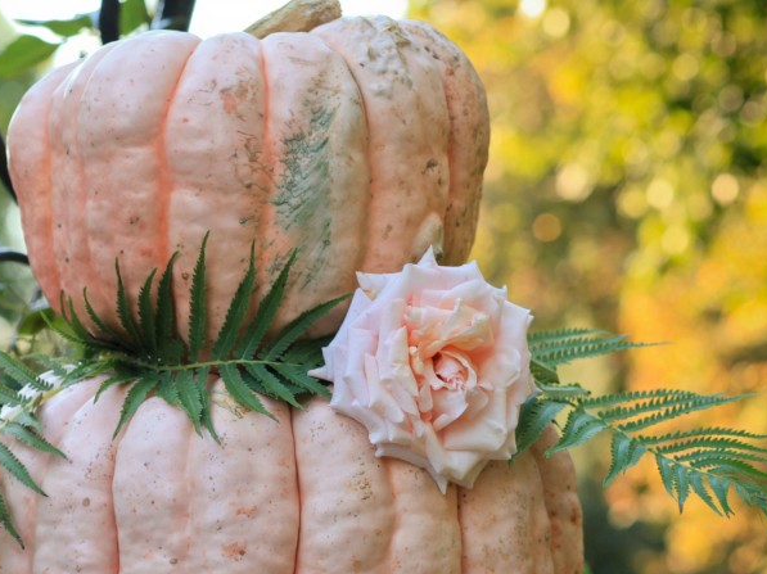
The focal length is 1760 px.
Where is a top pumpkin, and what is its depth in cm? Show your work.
Location: (249, 162)
Edges: (17, 185), (486, 134)
Apparent span = √((486 - 17)² + (185 - 134)²) = 472 px
Physical span ≈ 24.3 cm
Depth = focal length · physical span / apparent span = 1760 · 24.3 / 472 = 90.6 cm
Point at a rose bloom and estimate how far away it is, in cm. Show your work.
Location: (434, 369)
Edges: (384, 274), (481, 469)
Apparent span = √((481 - 384)² + (469 - 274)²) = 218 px
Physical span ≈ 10.6 cm
Depth = focal length · physical span / apparent span = 1760 · 10.6 / 218 = 85.6 cm
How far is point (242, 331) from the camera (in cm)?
91.9
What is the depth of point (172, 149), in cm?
89.7
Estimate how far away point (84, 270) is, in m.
0.942
